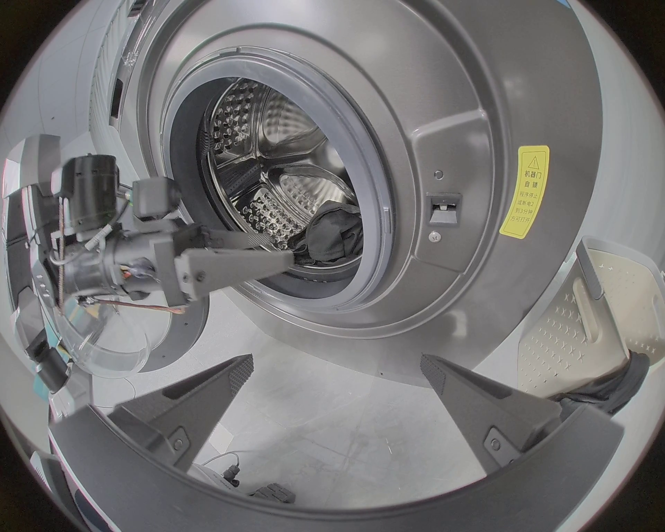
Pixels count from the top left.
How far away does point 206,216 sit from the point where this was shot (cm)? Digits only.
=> 26.9
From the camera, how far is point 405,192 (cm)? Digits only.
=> 10.2
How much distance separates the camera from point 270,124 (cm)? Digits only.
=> 39.5
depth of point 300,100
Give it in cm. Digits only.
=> 8.0
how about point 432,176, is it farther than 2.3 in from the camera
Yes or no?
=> Yes
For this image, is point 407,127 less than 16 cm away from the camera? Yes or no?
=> Yes
